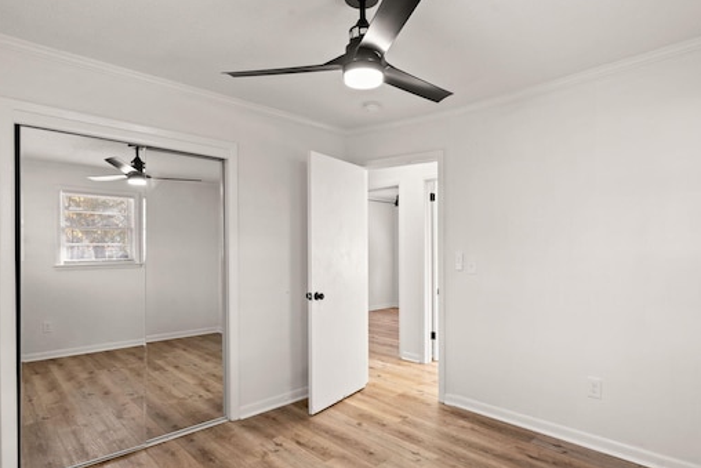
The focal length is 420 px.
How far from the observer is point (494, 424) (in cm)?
301

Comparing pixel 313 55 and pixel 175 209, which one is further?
pixel 175 209

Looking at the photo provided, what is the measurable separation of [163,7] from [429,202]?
336 cm

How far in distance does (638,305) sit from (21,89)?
12.4 ft

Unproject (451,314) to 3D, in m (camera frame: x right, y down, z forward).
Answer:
(0.86, 0.67, 3.43)

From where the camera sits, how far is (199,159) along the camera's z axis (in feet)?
10.6

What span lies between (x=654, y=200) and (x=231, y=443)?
313cm

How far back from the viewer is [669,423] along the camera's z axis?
230 centimetres

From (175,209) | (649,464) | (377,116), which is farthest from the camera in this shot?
(377,116)

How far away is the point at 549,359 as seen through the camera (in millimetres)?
2842

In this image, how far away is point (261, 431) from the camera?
302 centimetres

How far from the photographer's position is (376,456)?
260 centimetres

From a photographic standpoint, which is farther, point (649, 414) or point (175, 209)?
point (175, 209)

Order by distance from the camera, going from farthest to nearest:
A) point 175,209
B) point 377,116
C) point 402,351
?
point 402,351, point 377,116, point 175,209

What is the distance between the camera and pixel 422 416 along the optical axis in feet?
10.5

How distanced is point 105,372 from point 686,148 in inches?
150

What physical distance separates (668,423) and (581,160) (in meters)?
1.70

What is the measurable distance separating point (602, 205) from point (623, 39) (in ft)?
3.15

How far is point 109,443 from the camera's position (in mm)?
2752

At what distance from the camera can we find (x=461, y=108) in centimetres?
338

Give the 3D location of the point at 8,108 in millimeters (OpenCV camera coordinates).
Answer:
(-1828, -668, 2437)

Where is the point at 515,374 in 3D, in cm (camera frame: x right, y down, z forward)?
(124, 106, 302)

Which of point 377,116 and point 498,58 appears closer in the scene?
point 498,58
